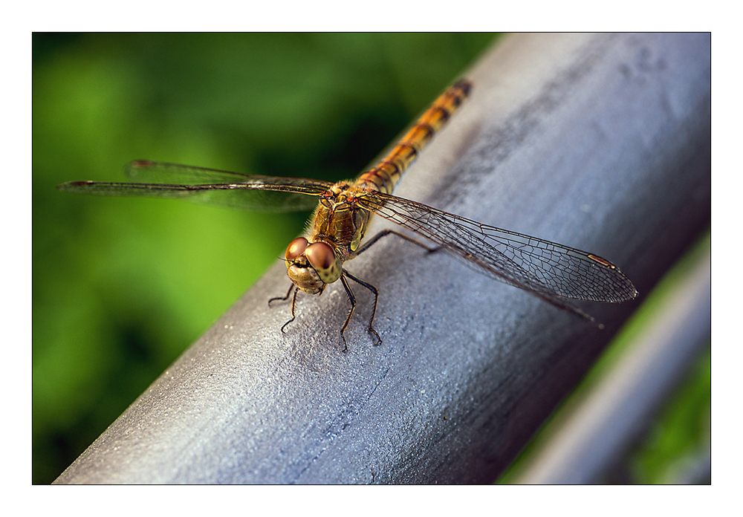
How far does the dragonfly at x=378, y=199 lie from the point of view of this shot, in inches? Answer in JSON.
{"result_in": 3}
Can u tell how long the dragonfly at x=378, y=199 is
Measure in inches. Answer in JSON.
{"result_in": 2}
